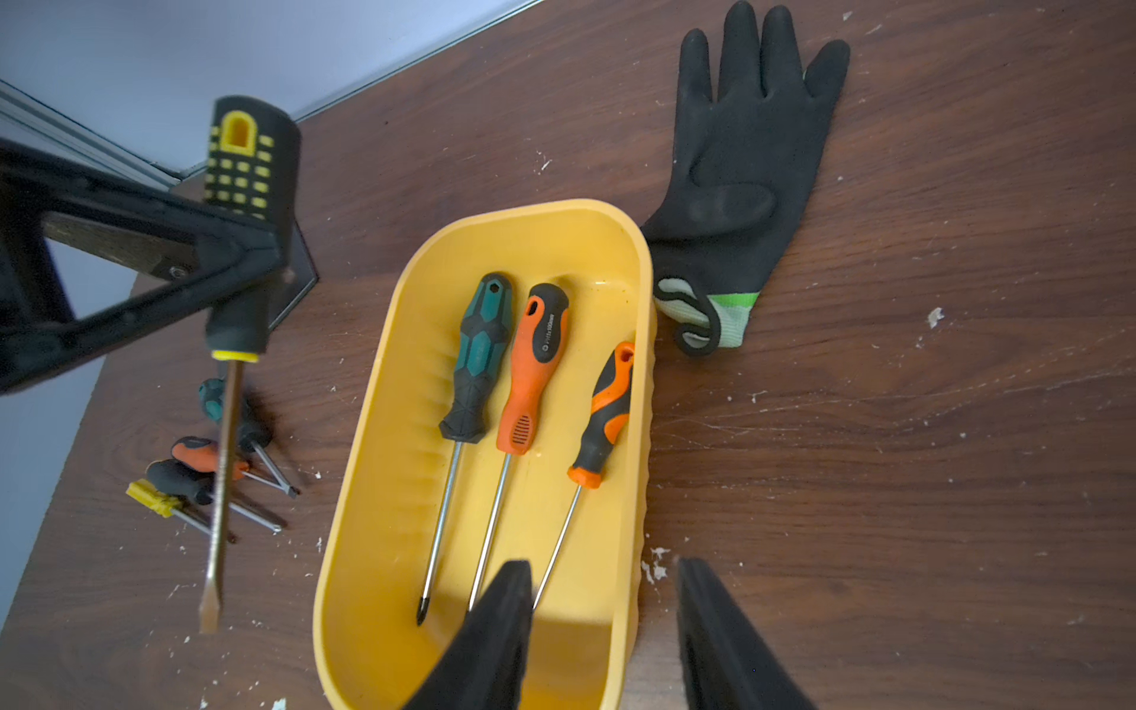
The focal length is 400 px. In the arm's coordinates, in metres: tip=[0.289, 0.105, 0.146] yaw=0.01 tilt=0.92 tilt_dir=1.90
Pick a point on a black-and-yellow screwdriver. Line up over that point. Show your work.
Black-and-yellow screwdriver: at (249, 160)
Going straight down, the gripper lands at: (692, 559)
Error right in the image ≈ -0.129 m
Error up in the image ≈ 0.134 m
Image right, in the arm's axes = (cos(yaw), sin(yaw)) = (cos(0.01), sin(0.01)) = (1.000, 0.010)
Image up, in the arm's axes = (-sin(yaw), cos(yaw)) = (-0.010, 1.000)
Move = error right × image right + error up × image up = -0.129 × (1.000, 0.010) + 0.134 × (-0.010, 1.000) = (-0.130, 0.133) m
New position = tip + move = (0.289, 0.105) + (-0.130, 0.133) = (0.159, 0.238) m
Length of the move = √((-0.130)² + 0.133²) = 0.186 m
Lined up already (within 0.02 m)? 0.186 ≥ 0.02, so no
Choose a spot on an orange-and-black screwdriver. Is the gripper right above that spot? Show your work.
Orange-and-black screwdriver: at (605, 412)
Going straight down, the gripper lands at: (692, 559)
Error right in the image ≈ -0.036 m
Error up in the image ≈ 0.069 m
Image right, in the arm's axes = (cos(yaw), sin(yaw)) = (cos(0.01), sin(0.01)) = (1.000, 0.010)
Image up, in the arm's axes = (-sin(yaw), cos(yaw)) = (-0.010, 1.000)
Move = error right × image right + error up × image up = -0.036 × (1.000, 0.010) + 0.069 × (-0.010, 1.000) = (-0.037, 0.069) m
New position = tip + move = (0.289, 0.105) + (-0.037, 0.069) = (0.252, 0.174) m
Length of the move = √((-0.037)² + 0.069²) = 0.078 m
Lined up (within 0.02 m)? 0.078 ≥ 0.02, so no
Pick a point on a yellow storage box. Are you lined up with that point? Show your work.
Yellow storage box: at (380, 431)
Going straight down, the gripper lands at: (692, 559)
Error right in the image ≈ -0.166 m
Error up in the image ≈ 0.063 m
Image right, in the arm's axes = (cos(yaw), sin(yaw)) = (cos(0.01), sin(0.01)) = (1.000, 0.010)
Image up, in the arm's axes = (-sin(yaw), cos(yaw)) = (-0.010, 1.000)
Move = error right × image right + error up × image up = -0.166 × (1.000, 0.010) + 0.063 × (-0.010, 1.000) = (-0.167, 0.061) m
New position = tip + move = (0.289, 0.105) + (-0.167, 0.061) = (0.122, 0.166) m
Length of the move = √((-0.167)² + 0.061²) = 0.178 m
Lined up (within 0.02 m)? 0.178 ≥ 0.02, so no
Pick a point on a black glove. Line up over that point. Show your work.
Black glove: at (744, 172)
Going straight down, the gripper lands at: (692, 559)
Error right in the image ≈ 0.055 m
Error up in the image ≈ 0.205 m
Image right, in the arm's axes = (cos(yaw), sin(yaw)) = (cos(0.01), sin(0.01)) = (1.000, 0.010)
Image up, in the arm's axes = (-sin(yaw), cos(yaw)) = (-0.010, 1.000)
Move = error right × image right + error up × image up = 0.055 × (1.000, 0.010) + 0.205 × (-0.010, 1.000) = (0.053, 0.206) m
New position = tip + move = (0.289, 0.105) + (0.053, 0.206) = (0.342, 0.311) m
Length of the move = √(0.053² + 0.206²) = 0.213 m
Lined up already (within 0.02 m)? 0.213 ≥ 0.02, so no
